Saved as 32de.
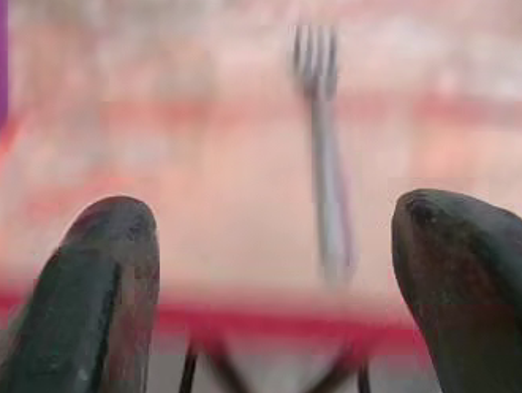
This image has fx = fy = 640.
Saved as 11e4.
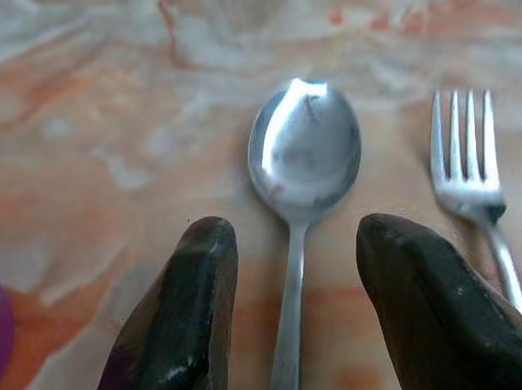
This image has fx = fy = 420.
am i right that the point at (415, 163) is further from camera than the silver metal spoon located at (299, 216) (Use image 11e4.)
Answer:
yes
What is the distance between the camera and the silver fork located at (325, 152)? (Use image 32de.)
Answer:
Roughly 24.9 cm from the viewpoint.
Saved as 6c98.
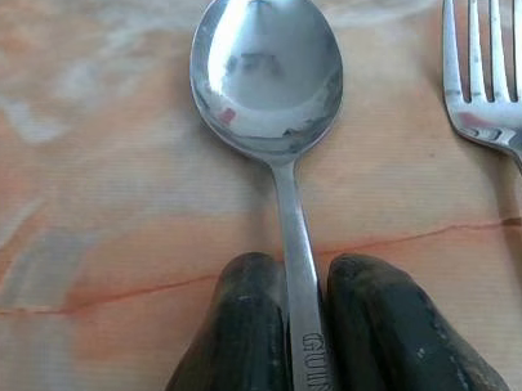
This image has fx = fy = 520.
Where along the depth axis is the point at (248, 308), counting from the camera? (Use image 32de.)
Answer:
Around 18.3 cm.
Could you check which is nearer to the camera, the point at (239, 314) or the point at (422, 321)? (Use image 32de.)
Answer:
The point at (422, 321) sits closer.
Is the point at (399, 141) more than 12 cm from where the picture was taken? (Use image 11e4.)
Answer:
yes
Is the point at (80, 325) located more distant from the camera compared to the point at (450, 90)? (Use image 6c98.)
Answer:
no
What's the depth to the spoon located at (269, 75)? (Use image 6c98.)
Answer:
Around 14.3 cm.
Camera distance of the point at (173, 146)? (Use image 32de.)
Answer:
It's about 24.8 cm away.
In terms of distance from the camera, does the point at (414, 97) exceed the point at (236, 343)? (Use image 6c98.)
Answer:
yes
